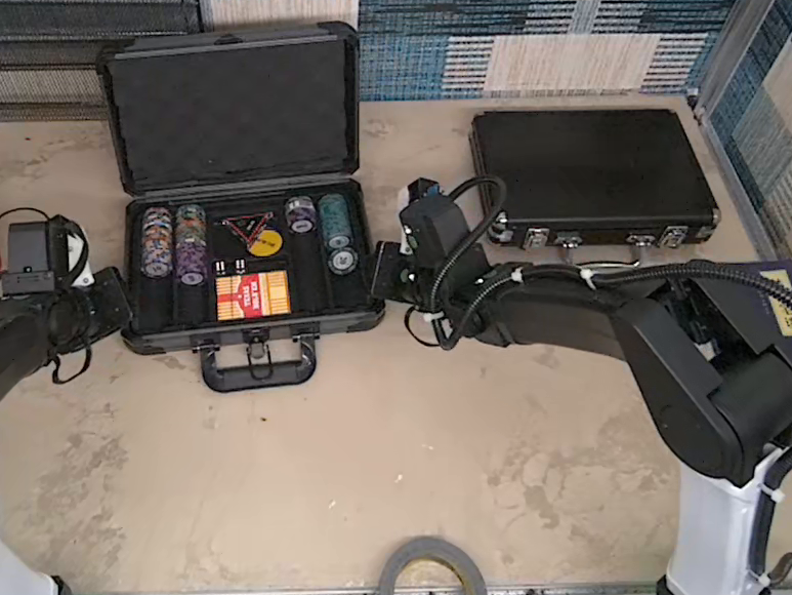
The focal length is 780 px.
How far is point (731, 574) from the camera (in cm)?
60.5
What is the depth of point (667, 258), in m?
1.05
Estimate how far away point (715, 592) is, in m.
0.62
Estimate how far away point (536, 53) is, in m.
1.21
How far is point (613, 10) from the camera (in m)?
1.15
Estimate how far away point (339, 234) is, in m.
1.03
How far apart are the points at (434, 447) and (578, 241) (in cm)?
34.2
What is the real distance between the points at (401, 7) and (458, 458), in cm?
62.6
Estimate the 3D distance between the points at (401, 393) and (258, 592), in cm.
26.8
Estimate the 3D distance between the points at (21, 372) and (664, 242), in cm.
82.0
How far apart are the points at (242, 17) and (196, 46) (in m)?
0.20
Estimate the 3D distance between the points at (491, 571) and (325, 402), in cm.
25.2
